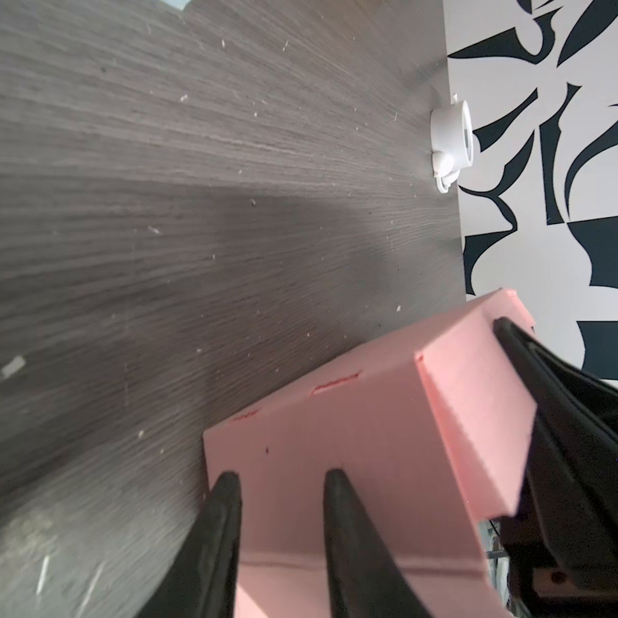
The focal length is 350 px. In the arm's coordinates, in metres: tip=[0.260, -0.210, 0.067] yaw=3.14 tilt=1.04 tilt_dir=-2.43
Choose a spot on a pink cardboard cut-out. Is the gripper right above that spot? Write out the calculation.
Pink cardboard cut-out: pixel (413, 413)
Going straight down, the gripper lands at: (153, 454)
Offset right in the picture ≈ 0.012 m
Offset up in the picture ≈ 0.022 m
Picture right, in the arm's axes = (cos(yaw), sin(yaw)) = (cos(3.14), sin(3.14)) = (-1.000, 0.002)
Picture up, in the arm's axes = (-sin(yaw), cos(yaw)) = (-0.002, -1.000)
Move = offset right × picture right + offset up × picture up = 0.012 × (-1.000, 0.002) + 0.022 × (-0.002, -1.000) = (-0.012, -0.022) m
Goal = tip + move = (0.260, -0.210) + (-0.012, -0.022) = (0.248, -0.232) m
Distance to move = √((-0.012)² + (-0.022)²) = 0.025 m
Lined up (within 0.02 m)? 0.025 ≥ 0.02, so no
